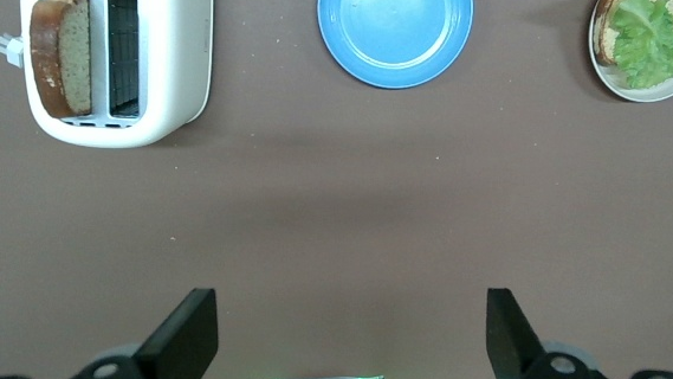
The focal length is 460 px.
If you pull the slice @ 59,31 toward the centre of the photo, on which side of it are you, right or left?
Right

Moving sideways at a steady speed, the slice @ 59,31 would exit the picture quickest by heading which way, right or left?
Left

